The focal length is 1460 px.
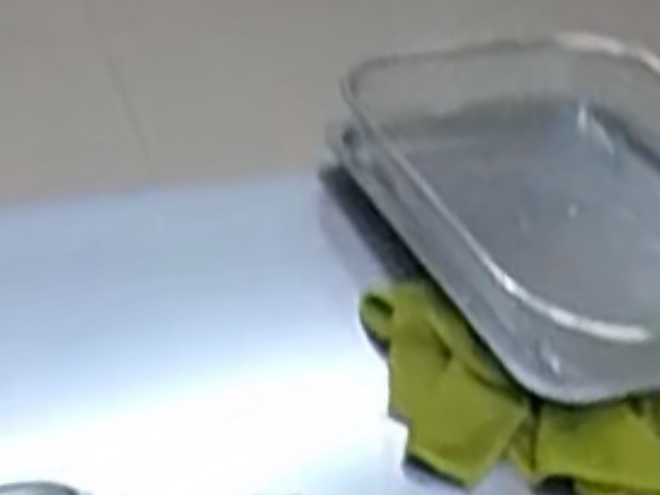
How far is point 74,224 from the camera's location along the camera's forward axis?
1006 millimetres

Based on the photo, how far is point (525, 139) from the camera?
3.598ft

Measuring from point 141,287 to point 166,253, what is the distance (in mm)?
33

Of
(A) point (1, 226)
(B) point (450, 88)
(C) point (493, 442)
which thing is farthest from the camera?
(B) point (450, 88)

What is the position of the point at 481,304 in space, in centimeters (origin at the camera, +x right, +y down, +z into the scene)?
(9.5, 3.6, 92.6)

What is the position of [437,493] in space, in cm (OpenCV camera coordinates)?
(6.3, 14.3, 85.7)

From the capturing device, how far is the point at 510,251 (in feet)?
3.439

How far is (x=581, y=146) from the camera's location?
1.095 metres

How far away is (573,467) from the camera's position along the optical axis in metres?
0.855

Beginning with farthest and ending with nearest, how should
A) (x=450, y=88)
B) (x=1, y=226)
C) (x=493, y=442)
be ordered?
(x=450, y=88) → (x=1, y=226) → (x=493, y=442)

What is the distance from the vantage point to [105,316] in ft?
3.448

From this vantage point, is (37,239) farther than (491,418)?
Yes

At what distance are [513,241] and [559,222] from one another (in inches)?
1.46

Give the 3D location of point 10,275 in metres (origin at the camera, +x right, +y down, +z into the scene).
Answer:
(-0.225, 0.020, 1.018)

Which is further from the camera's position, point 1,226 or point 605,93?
point 605,93

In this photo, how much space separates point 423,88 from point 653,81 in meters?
0.179

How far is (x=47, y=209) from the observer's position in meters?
1.008

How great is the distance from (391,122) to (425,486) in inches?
12.88

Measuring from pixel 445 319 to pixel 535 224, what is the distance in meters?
0.164

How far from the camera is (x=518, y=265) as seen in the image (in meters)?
1.045

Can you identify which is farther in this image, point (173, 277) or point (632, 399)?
point (173, 277)

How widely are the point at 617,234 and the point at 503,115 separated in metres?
0.129

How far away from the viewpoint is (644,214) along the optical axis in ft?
3.470
